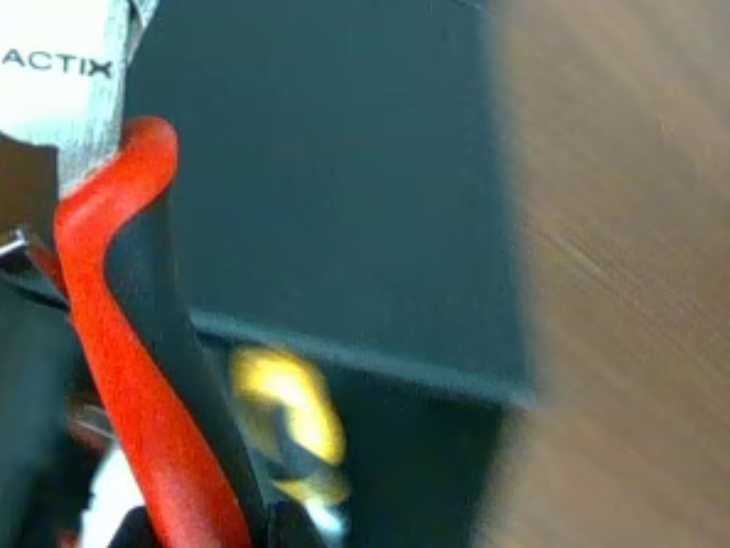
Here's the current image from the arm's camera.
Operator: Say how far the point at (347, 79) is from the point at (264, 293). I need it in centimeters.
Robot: About 10.4 centimeters.
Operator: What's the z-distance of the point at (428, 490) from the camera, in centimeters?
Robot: About 33.9 centimeters.
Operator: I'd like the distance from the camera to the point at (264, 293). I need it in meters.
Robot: About 0.242 meters.
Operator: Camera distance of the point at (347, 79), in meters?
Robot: About 0.305 meters.
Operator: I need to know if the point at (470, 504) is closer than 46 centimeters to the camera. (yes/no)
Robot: Yes.
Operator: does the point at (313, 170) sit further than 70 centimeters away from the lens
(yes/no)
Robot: No.
